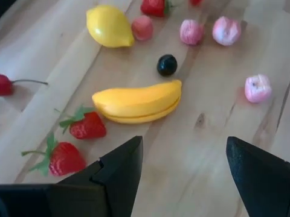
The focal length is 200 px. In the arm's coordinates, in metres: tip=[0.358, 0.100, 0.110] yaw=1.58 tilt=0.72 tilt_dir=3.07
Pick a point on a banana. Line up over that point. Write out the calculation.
Banana: pixel (137, 100)
Spot straight below the gripper: (171, 163)
Gap right in the image ~ -0.035 m
Gap up in the image ~ 0.055 m
Image right, in the arm's axes = (cos(yaw), sin(yaw)) = (cos(1.58), sin(1.58)) = (-0.009, 1.000)
Image up, in the arm's axes = (-sin(yaw), cos(yaw)) = (-1.000, -0.009)
Move = gap right * image right + gap up * image up = -0.035 * (-0.009, 1.000) + 0.055 * (-1.000, -0.009) = (-0.055, -0.035) m
Target = tip + move = (0.358, 0.100) + (-0.055, -0.035) = (0.303, 0.065) m
Distance to move = sqrt((-0.055)**2 + (-0.035)**2) = 0.065 m
Lined up before the move (within 0.02 m)? 0.065 >= 0.02, so no
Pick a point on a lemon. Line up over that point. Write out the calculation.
Lemon: pixel (110, 26)
Spot straight below the gripper: (171, 163)
Gap right in the image ~ -0.068 m
Gap up in the image ~ 0.137 m
Image right, in the arm's axes = (cos(yaw), sin(yaw)) = (cos(1.58), sin(1.58)) = (-0.009, 1.000)
Image up, in the arm's axes = (-sin(yaw), cos(yaw)) = (-1.000, -0.009)
Move = gap right * image right + gap up * image up = -0.068 * (-0.009, 1.000) + 0.137 * (-1.000, -0.009) = (-0.136, -0.069) m
Target = tip + move = (0.358, 0.100) + (-0.136, -0.069) = (0.222, 0.031) m
Distance to move = sqrt((-0.136)**2 + (-0.069)**2) = 0.153 m
Lined up before the move (within 0.02 m)? 0.153 >= 0.02, so no
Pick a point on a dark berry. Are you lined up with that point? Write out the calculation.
Dark berry: pixel (166, 64)
Spot straight below the gripper: (171, 163)
Gap right in the image ~ -0.007 m
Gap up in the image ~ 0.103 m
Image right, in the arm's axes = (cos(yaw), sin(yaw)) = (cos(1.58), sin(1.58)) = (-0.009, 1.000)
Image up, in the arm's axes = (-sin(yaw), cos(yaw)) = (-1.000, -0.009)
Move = gap right * image right + gap up * image up = -0.007 * (-0.009, 1.000) + 0.103 * (-1.000, -0.009) = (-0.103, -0.008) m
Target = tip + move = (0.358, 0.100) + (-0.103, -0.008) = (0.255, 0.092) m
Distance to move = sqrt((-0.103)**2 + (-0.008)**2) = 0.103 m
Lined up (within 0.02 m)? 0.103 >= 0.02, so no
